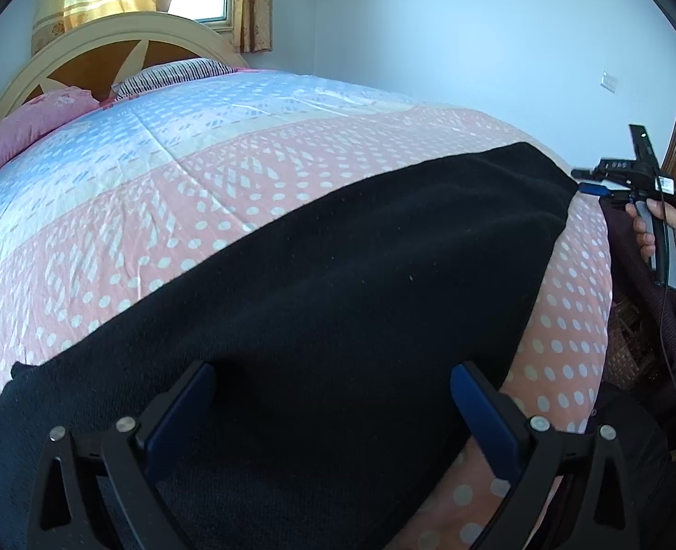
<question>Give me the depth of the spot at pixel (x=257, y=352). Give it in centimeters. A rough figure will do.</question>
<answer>11 cm</answer>
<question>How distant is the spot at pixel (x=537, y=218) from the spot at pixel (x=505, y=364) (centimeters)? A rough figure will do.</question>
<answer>16 cm</answer>
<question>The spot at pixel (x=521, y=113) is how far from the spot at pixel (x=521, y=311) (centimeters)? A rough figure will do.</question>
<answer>144 cm</answer>
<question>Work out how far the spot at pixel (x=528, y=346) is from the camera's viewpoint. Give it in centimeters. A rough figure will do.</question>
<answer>14 cm</answer>
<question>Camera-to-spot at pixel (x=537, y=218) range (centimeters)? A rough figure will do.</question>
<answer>21 cm</answer>
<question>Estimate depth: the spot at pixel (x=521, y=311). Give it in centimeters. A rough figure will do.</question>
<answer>14 cm</answer>
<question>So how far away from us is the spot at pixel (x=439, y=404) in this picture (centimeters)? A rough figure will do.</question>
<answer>10 cm</answer>
